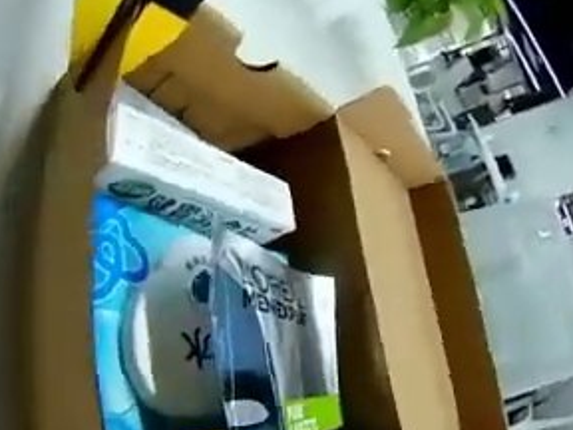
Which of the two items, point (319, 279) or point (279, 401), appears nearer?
point (279, 401)

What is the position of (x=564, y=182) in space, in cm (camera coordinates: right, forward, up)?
(305.5, 395.7, 43.6)

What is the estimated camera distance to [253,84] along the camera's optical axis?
0.765 feet

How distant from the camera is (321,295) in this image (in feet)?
0.72

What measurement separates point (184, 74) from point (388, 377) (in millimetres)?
195

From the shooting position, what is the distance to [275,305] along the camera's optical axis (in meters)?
0.18

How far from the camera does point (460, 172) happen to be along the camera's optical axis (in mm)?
3742

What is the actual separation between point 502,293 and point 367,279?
2.624 ft

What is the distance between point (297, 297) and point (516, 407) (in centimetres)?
246.3

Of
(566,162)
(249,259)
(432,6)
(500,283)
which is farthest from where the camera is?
(566,162)

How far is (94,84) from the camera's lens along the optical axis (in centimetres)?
14.9

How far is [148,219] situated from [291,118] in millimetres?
130

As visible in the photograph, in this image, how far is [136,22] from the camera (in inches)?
5.92

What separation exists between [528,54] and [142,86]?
5335 mm

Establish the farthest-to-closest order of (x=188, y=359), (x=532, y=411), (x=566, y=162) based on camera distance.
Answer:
(x=566, y=162)
(x=532, y=411)
(x=188, y=359)

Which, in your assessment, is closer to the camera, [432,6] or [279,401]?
[279,401]

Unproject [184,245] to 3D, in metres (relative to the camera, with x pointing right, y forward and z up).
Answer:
(-0.044, 0.175, -0.012)

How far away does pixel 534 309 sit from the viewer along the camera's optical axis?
837 millimetres

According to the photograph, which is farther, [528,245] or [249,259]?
[528,245]

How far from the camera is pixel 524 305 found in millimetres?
847

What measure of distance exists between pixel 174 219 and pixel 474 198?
3.88m

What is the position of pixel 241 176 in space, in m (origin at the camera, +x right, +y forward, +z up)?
(-0.023, 0.211, 0.019)

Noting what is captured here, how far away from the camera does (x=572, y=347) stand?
0.78 m
